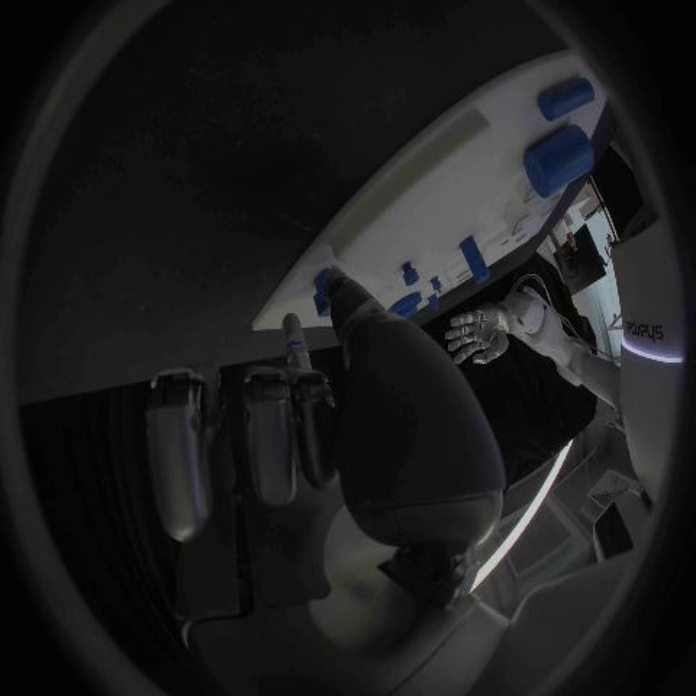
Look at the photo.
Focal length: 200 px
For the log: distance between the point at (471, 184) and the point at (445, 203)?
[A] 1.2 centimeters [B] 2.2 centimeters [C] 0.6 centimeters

[B]

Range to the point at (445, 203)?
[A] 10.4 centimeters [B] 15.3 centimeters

[A]

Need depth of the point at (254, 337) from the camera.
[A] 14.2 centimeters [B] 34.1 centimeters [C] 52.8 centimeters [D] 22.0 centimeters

[D]

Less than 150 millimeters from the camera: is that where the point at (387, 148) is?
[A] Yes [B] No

[A]

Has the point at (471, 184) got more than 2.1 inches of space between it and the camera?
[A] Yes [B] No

[A]

